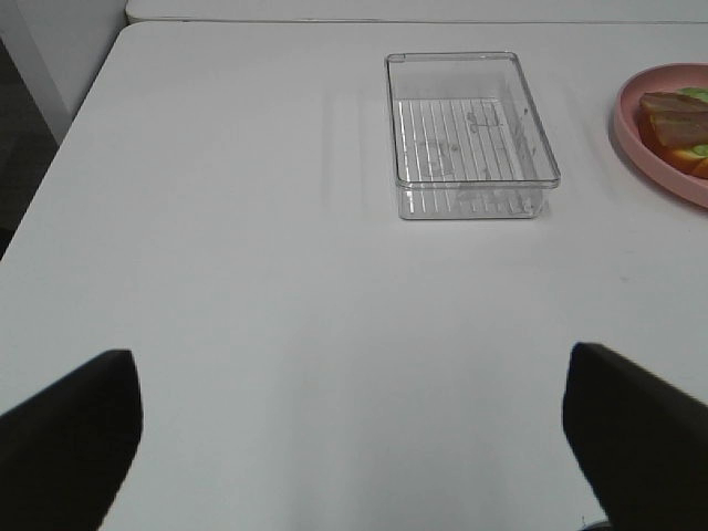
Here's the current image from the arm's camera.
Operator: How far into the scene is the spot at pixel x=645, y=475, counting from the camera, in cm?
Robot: 9.3
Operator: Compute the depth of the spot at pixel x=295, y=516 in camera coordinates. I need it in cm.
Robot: 32.4
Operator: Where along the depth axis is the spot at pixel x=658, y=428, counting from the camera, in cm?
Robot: 9.0
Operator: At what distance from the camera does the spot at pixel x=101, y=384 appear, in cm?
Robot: 10.2
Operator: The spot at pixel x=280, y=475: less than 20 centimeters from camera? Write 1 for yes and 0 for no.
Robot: 0
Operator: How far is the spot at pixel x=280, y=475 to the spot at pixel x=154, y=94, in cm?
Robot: 42.7
